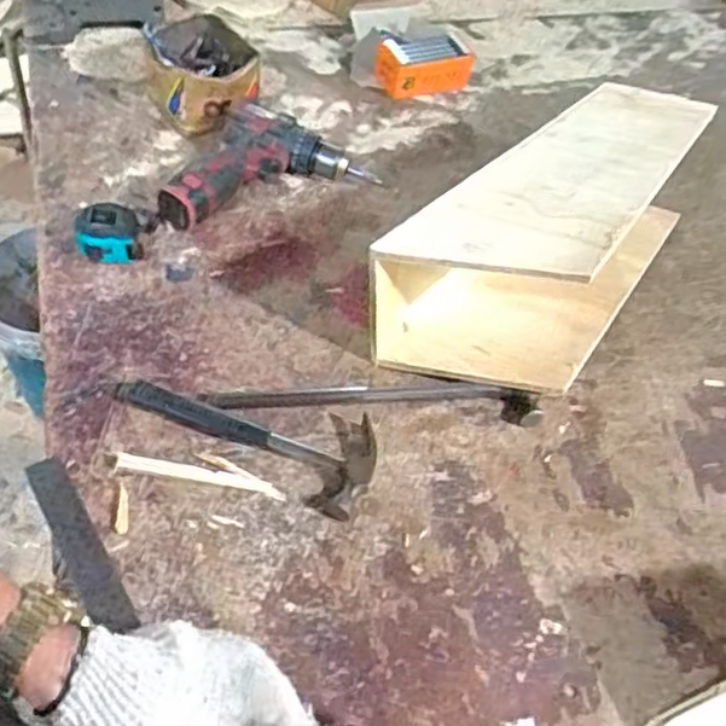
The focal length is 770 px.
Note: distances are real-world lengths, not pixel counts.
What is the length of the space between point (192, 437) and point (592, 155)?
1.450 ft

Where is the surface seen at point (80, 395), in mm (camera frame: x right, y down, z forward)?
(-253, 29, 683)

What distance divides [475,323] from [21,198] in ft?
4.764

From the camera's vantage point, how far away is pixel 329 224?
33.62 inches

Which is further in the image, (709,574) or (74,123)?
(74,123)

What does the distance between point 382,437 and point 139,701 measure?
371 millimetres

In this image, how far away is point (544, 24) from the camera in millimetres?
1100

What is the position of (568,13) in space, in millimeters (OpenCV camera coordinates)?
(289, -492, 1115)

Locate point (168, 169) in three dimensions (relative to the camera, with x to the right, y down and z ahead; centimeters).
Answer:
(-22.0, -21.9, 87.4)

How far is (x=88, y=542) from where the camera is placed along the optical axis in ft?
1.505

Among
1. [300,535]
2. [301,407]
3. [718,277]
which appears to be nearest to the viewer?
[300,535]

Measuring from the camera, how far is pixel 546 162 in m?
0.711

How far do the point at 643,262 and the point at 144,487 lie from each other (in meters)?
0.540

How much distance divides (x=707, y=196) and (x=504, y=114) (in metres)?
0.259

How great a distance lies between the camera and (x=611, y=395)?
0.736 meters

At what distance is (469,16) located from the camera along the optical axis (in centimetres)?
109.7

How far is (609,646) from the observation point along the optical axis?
594 millimetres

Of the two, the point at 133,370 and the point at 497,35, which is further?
the point at 497,35

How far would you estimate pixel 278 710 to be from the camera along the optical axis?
14.81 inches

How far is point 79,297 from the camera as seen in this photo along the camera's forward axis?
756mm

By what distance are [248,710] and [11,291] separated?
1.235m

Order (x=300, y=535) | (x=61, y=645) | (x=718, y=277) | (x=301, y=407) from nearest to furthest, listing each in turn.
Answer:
(x=61, y=645), (x=300, y=535), (x=301, y=407), (x=718, y=277)
